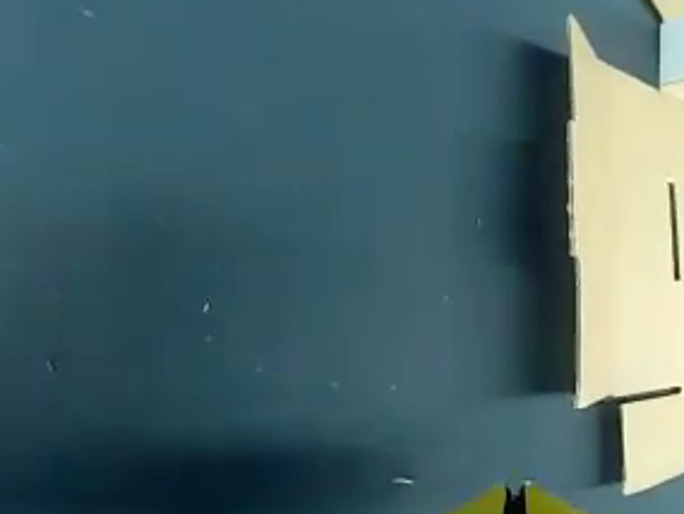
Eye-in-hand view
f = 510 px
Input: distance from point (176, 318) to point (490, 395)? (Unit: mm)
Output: 103 millimeters
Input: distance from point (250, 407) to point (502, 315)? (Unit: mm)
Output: 87 millimeters
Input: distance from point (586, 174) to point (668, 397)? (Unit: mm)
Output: 104 millimeters
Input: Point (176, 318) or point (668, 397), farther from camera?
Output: Point (668, 397)
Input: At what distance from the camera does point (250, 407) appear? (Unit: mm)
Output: 143 millimeters
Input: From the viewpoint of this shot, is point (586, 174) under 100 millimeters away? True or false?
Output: False
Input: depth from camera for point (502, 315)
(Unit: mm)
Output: 163 millimeters
